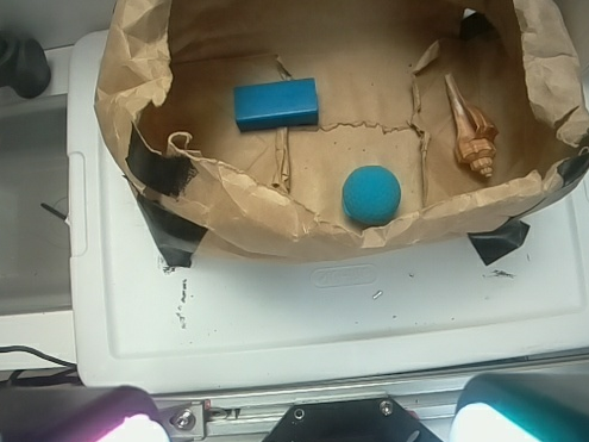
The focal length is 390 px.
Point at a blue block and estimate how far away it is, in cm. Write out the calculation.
Pixel: (287, 103)
Edge pixels: (234, 108), (317, 101)
Apparent size = √((317 - 234)² + (108 - 101)²) = 83 px
Real size ≈ 6.1 cm
Depth = focal length × real size / apparent size = 390 × 6.1 / 83 = 28.7 cm
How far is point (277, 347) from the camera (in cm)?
28.4
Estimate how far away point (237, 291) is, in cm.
28.9
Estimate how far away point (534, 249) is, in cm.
28.5
